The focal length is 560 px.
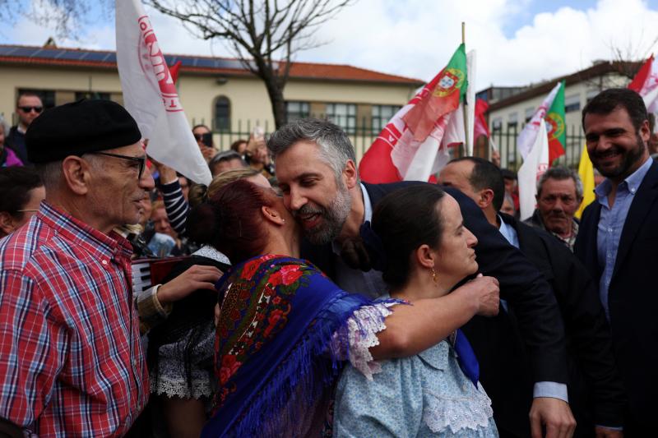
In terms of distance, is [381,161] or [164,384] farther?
[381,161]

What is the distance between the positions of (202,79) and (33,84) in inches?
343

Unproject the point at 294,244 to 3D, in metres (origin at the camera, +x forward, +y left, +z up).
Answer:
(2.13, 0.13, -0.10)

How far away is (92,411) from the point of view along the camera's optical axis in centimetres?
169

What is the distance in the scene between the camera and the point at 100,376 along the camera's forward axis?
5.61 feet

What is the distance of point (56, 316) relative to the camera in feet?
5.26

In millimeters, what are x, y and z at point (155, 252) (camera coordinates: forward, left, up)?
(5176, 1603, -312)

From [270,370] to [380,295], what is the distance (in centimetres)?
76

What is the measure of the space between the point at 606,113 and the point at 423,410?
224 centimetres

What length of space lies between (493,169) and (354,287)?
192cm

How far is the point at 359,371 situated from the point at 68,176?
43.9 inches

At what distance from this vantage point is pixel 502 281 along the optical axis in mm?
2232

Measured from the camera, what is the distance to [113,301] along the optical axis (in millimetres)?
1835

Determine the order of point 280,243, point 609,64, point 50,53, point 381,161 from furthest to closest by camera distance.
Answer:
point 50,53 → point 609,64 → point 381,161 → point 280,243

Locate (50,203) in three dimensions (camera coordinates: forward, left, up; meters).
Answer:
(1.82, 0.91, 0.05)

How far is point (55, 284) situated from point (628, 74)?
13922 millimetres

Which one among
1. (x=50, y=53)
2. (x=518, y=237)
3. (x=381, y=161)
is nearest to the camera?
(x=518, y=237)

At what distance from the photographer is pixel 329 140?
2.35m

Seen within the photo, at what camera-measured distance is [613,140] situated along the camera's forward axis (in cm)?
309

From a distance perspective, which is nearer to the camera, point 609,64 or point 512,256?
point 512,256

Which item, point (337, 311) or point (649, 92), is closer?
point (337, 311)

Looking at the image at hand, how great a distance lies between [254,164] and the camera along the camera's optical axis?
6496 millimetres

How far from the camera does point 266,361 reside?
1.72 m
